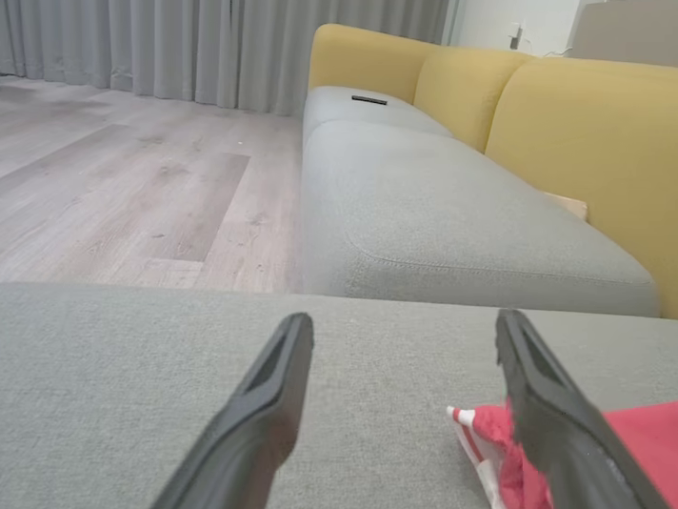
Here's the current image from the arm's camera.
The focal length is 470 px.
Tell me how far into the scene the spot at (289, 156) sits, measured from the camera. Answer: 2532 millimeters
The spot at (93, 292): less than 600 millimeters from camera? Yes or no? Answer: yes
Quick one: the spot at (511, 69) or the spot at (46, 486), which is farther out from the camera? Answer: the spot at (511, 69)
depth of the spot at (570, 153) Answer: 1113 millimeters
